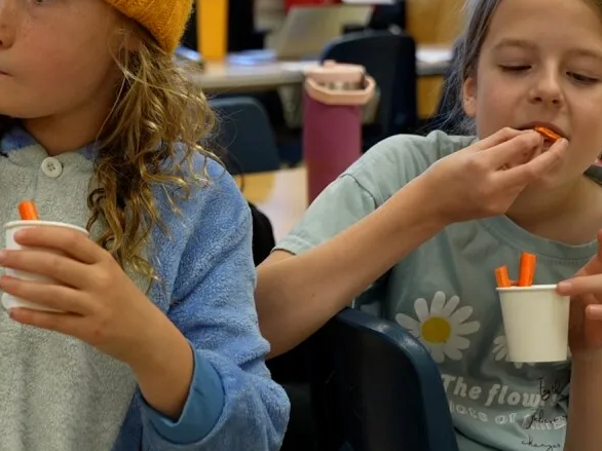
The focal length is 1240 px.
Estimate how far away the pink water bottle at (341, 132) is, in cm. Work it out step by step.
Edges: (313, 67), (308, 204)
True size ≈ 23.7 cm
Size in pixels = √((313 - 308)² + (204 - 67)²) = 137 px
Distance = focal length · true size / size in pixels = 1240 · 23.7 / 137 = 214.5 cm
